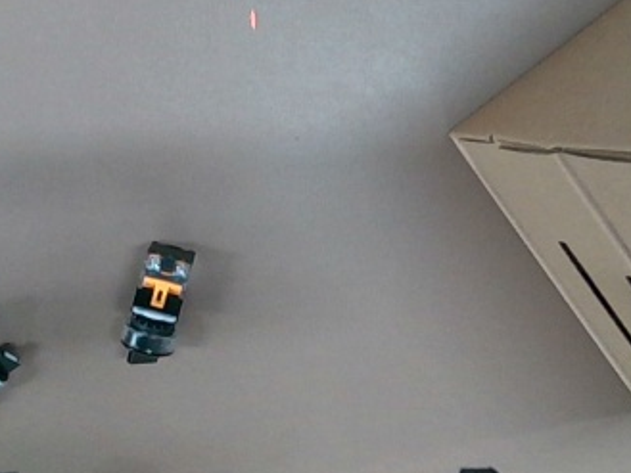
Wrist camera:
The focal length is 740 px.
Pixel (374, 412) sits 51.3 centimetres from the camera.
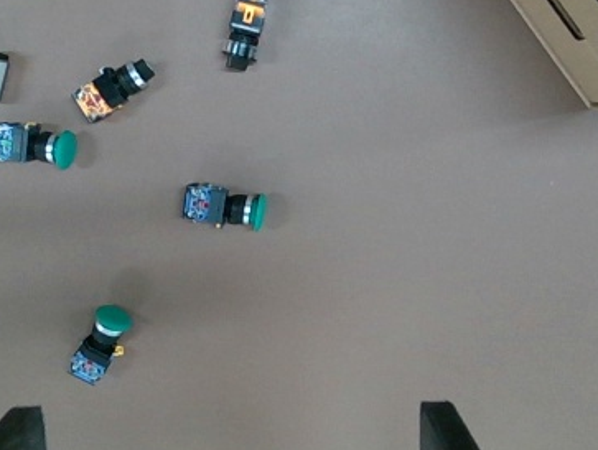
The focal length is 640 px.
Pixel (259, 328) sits 67.7 centimetres from the camera.
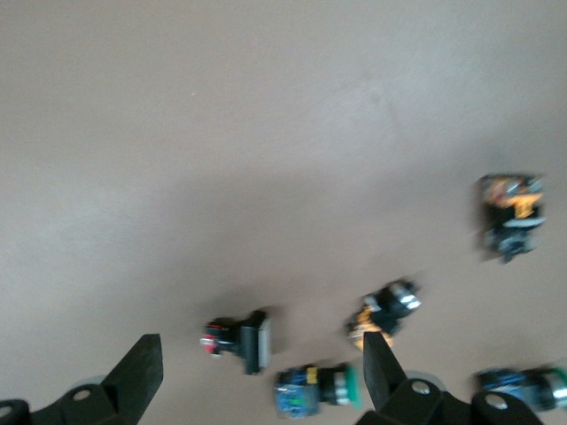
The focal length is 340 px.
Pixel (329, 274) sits 33.0 centimetres from the camera.
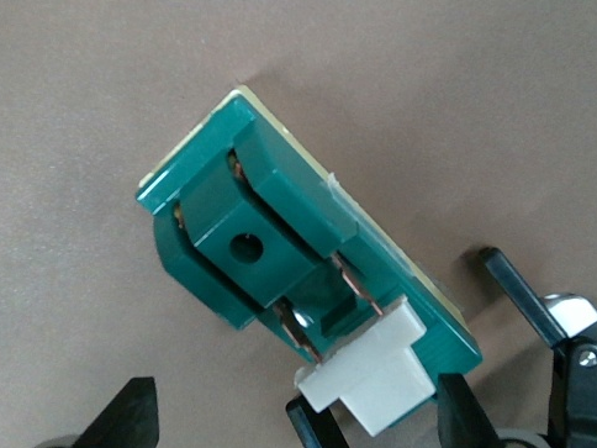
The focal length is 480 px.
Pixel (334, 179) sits 15.3 centimetres from the camera.
